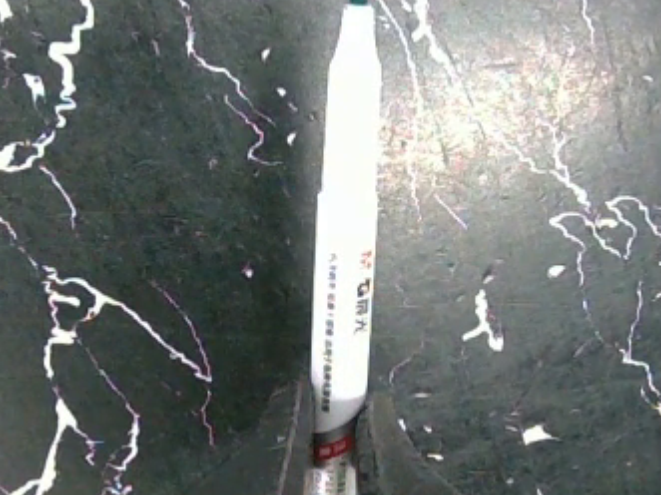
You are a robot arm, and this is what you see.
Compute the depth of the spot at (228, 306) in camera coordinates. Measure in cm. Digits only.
16.6

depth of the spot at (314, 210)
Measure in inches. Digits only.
6.4

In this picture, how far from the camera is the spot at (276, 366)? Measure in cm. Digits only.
17.2

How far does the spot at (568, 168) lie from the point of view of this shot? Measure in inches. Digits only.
6.5

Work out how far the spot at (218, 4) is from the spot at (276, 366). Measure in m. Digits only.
0.075

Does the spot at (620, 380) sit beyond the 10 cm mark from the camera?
Yes

